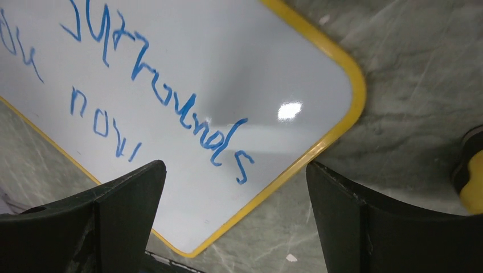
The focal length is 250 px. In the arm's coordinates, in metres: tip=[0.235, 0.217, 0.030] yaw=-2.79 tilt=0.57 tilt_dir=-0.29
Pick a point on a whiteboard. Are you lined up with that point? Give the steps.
Whiteboard: pixel (207, 85)
Going straight down, the gripper lands at: (250, 150)
Error right in the image ~ -0.030 m
Error up in the image ~ 0.040 m
Image right, in the arm's axes = (cos(yaw), sin(yaw)) = (cos(-2.79), sin(-2.79)) = (-0.939, -0.344)
Image up, in the arm's axes = (-sin(yaw), cos(yaw)) = (0.344, -0.939)
Move = error right * image right + error up * image up = -0.030 * (-0.939, -0.344) + 0.040 * (0.344, -0.939) = (0.042, -0.027) m
Target = tip + move = (0.235, 0.217) + (0.042, -0.027) = (0.277, 0.190) m
Length of the move = sqrt(0.042**2 + (-0.027)**2) = 0.050 m
Lined up (within 0.02 m)? 0.050 >= 0.02, so no
